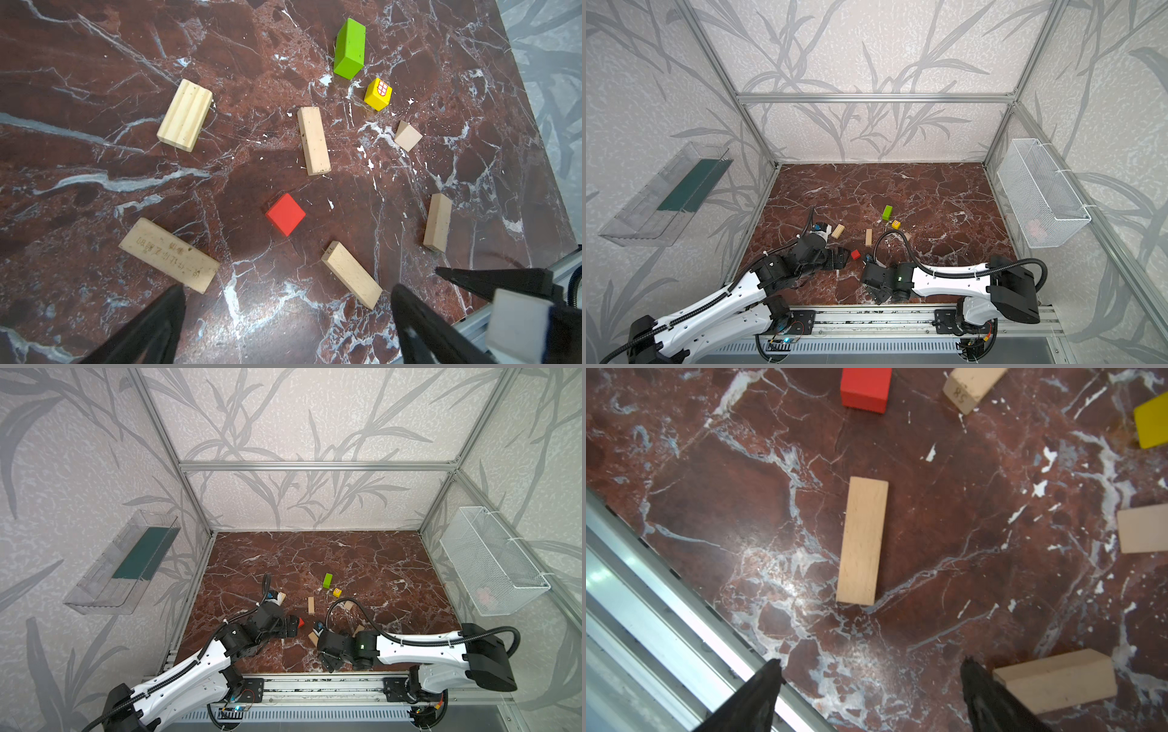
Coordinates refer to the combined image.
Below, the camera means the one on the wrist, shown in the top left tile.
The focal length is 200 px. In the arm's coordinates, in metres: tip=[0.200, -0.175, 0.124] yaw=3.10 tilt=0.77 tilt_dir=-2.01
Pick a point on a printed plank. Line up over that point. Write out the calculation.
Printed plank: at (169, 255)
Going straight down, the gripper lands at: (244, 264)
Gap right in the image ≈ -0.065 m
Gap up in the image ≈ 0.011 m
Image right, in the arm's axes = (cos(yaw), sin(yaw)) = (cos(3.10), sin(3.10)) = (-0.999, 0.042)
Image up, in the arm's axes = (-sin(yaw), cos(yaw)) = (-0.042, -0.999)
Move = gap right × image right + gap up × image up = -0.065 × (-0.999, 0.042) + 0.011 × (-0.042, -0.999) = (0.064, -0.014) m
Target = tip + move = (0.200, -0.175) + (0.064, -0.014) = (0.264, -0.189) m
Length of the move = √(0.064² + (-0.014)²) = 0.066 m
Lined up before the move (within 0.02 m)? 0.066 ≥ 0.02, so no
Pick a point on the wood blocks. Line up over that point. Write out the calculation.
Wood blocks: at (314, 140)
Going straight down, the gripper lands at: (244, 264)
Gap right in the image ≈ 0.071 m
Gap up in the image ≈ 0.126 m
Image right, in the arm's axes = (cos(yaw), sin(yaw)) = (cos(3.10), sin(3.10)) = (-0.999, 0.042)
Image up, in the arm's axes = (-sin(yaw), cos(yaw)) = (-0.042, -0.999)
Move = gap right × image right + gap up × image up = 0.071 × (-0.999, 0.042) + 0.126 × (-0.042, -0.999) = (-0.076, -0.123) m
Target = tip + move = (0.200, -0.175) + (-0.076, -0.123) = (0.124, -0.298) m
Length of the move = √((-0.076)² + (-0.123)²) = 0.145 m
Lined up before the move (within 0.02 m)? 0.145 ≥ 0.02, so no
